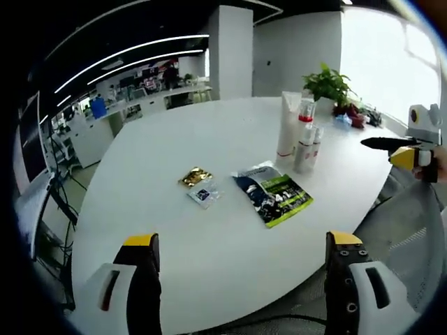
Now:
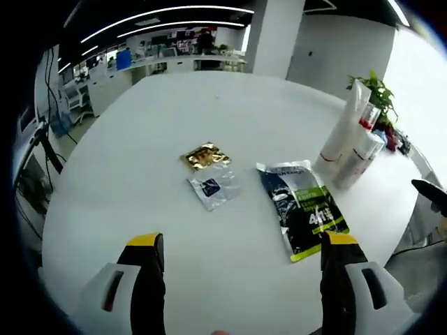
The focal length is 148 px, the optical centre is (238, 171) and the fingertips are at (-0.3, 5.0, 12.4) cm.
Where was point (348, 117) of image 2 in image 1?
[286, 119]
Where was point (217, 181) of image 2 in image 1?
[207, 190]
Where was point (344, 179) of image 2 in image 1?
[299, 164]
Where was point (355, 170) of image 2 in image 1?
[305, 155]
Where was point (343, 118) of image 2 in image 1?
[283, 121]
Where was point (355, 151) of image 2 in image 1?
[300, 142]
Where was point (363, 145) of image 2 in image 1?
[305, 135]
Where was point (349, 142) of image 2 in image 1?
[295, 137]
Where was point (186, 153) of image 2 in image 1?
[181, 178]
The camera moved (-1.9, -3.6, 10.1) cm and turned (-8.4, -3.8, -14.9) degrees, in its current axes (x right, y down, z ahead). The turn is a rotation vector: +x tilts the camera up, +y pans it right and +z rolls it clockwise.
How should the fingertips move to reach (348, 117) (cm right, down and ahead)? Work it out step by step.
In image 1: (286, 119)
Lens distortion: too large to triangulate
Estimated depth: about 17.5 cm
Right of the camera: about 17.4 cm
Down from the camera: about -8.6 cm
From the fingertips = (right, down, depth) - fingertips = (17.4, -8.6, 17.5) - (-0.3, 5.0, 12.4) = (17.7, -13.6, 5.1) cm
Between the fingers? no
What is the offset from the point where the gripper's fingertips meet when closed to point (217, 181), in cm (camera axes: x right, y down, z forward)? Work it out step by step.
In image 1: (207, 190)
Lens distortion: small
With the camera's turn undone = (207, 190) rotated by (8.4, 3.8, 14.9) degrees = (216, 161)
Shift in y = 161 - 181 = -20 px
Pixels from centre = 161 - 171 = -10 px
Depth = (focal length * move down - pixels from centre * move ahead) / shift = (148 * (-3.6) - (-10) * 10.1) / (-20) = (-532.8 - (-101)) / (-20) = -431.8 / (-20) = 21.6 cm
Right of the camera = (x - centre x) * depth / focal length = (217 - 238) * 21.6 / 148 = -3.1 cm
Down from the camera = (y - centre y) * depth / focal length = (181 - 171) * 21.6 / 148 = 1.5 cm
From the fingertips = (right, down, depth) - fingertips = (-3.1, 1.5, 21.6) - (-0.3, 5.0, 12.4) = (-2.8, -3.5, 9.2) cm
Between the fingers? no
